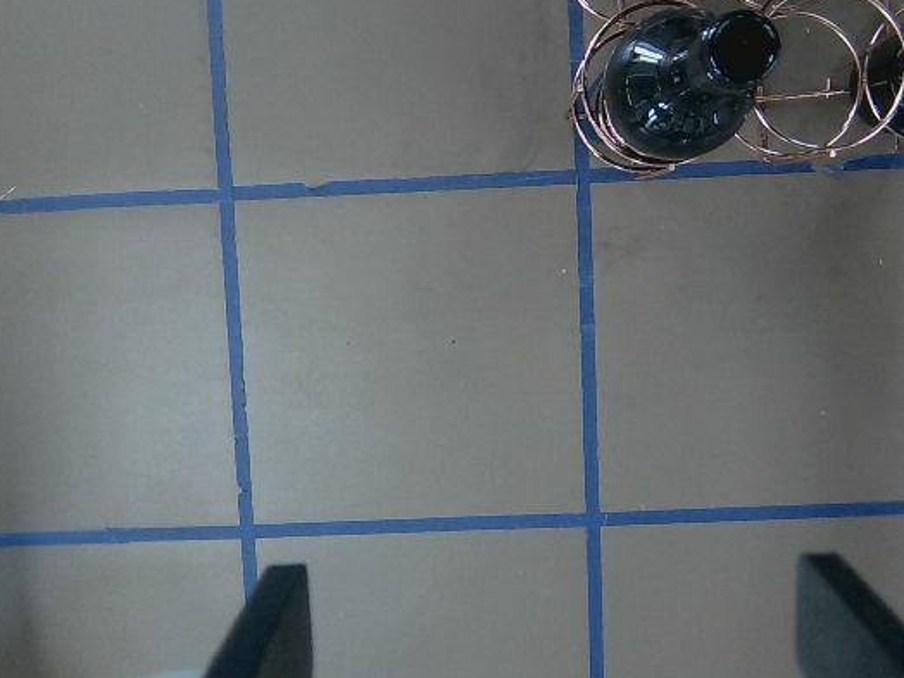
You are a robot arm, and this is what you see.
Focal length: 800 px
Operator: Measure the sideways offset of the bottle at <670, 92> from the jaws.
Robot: Right: 2.7 in.
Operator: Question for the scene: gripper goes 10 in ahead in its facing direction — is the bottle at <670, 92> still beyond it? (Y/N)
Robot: N.
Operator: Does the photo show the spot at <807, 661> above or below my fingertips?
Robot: Below.
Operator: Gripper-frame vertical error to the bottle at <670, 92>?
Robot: Up: 4.9 in.
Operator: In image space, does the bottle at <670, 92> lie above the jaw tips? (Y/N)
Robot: Y.
